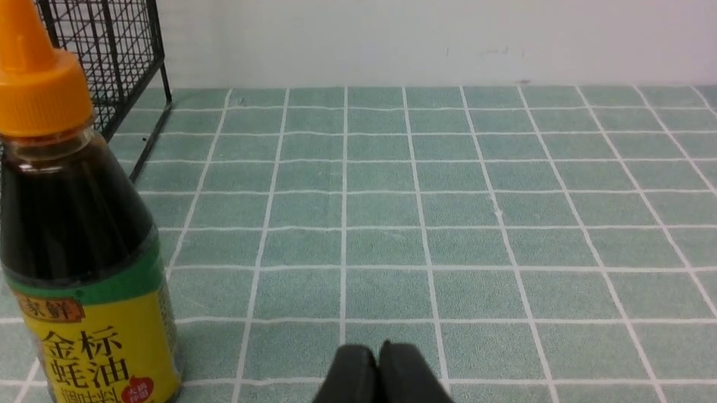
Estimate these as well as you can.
**depth from camera for the surface at column 234, row 40
A) 1007 mm
B) 559 mm
C) 1814 mm**
B) 559 mm

**The surface at column 395, row 339 is it farther from camera than the surface at column 138, row 70?
A) Yes
B) No**
B) No

**Which one is farther, camera-wise: the surface at column 383, row 51 or the surface at column 463, row 182?
A) the surface at column 383, row 51
B) the surface at column 463, row 182**
A) the surface at column 383, row 51

**Depth to the surface at column 600, row 382, please.
A) 181 mm
B) 321 mm**
B) 321 mm

**Tell me the distance between the camera and the surface at column 345, row 23.
A) 144 mm
B) 552 mm
C) 282 mm**
B) 552 mm

